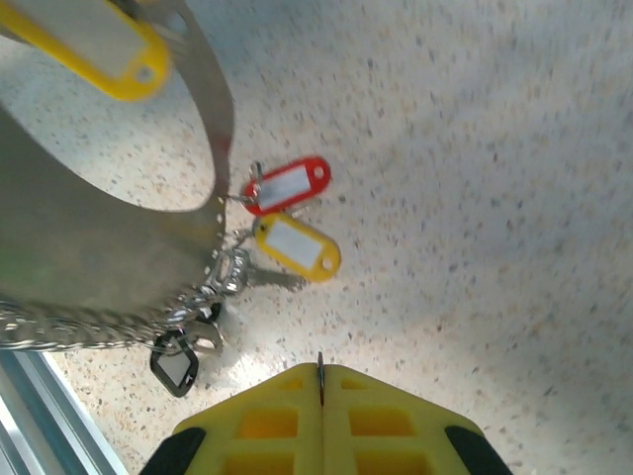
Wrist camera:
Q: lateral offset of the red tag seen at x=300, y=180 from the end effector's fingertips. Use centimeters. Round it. 1cm to the left.
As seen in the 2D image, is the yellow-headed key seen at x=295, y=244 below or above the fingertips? Above.
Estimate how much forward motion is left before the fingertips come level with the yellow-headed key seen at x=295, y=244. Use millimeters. 109mm.
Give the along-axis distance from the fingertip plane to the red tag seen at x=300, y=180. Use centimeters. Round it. 13cm.
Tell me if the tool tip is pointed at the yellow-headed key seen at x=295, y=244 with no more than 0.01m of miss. No.
